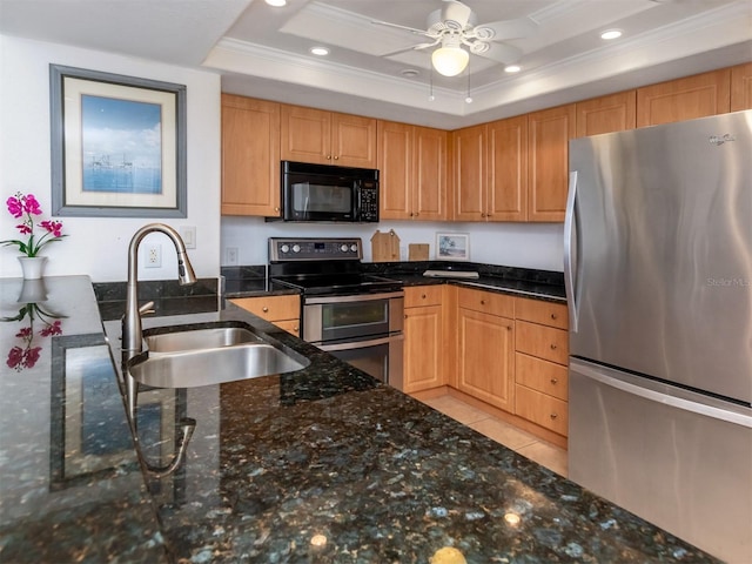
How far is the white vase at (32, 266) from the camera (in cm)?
213.3
